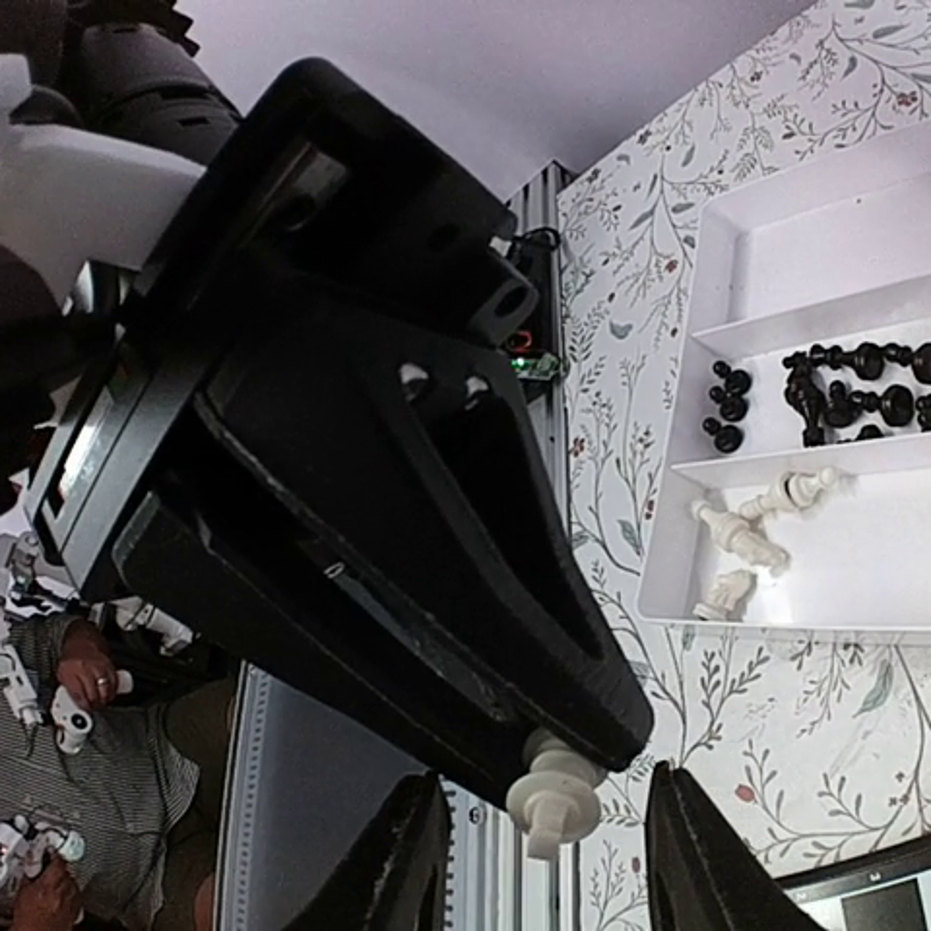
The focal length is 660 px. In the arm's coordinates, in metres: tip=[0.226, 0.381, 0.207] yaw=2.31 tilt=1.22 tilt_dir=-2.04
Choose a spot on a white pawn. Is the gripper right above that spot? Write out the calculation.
White pawn: pixel (732, 586)
Spot straight below the gripper: (543, 800)
Error right in the image ≈ -0.058 m (as if seen from straight overhead; perspective puts the point's pixel right of the landing spot)
Error up in the image ≈ 0.118 m
Image right, in the arm's axes = (cos(yaw), sin(yaw)) = (cos(2.31), sin(2.31)) = (-0.674, 0.739)
Image up, in the arm's axes = (-sin(yaw), cos(yaw)) = (-0.739, -0.674)
Move = error right × image right + error up × image up = -0.058 × (-0.674, 0.739) + 0.118 × (-0.739, -0.674) = (-0.048, -0.122) m
New position = tip + move = (0.226, 0.381) + (-0.048, -0.122) = (0.178, 0.259) m
Distance to move = √((-0.048)² + (-0.122)²) = 0.131 m
Lined up (within 0.02 m)? 0.131 ≥ 0.02, so no
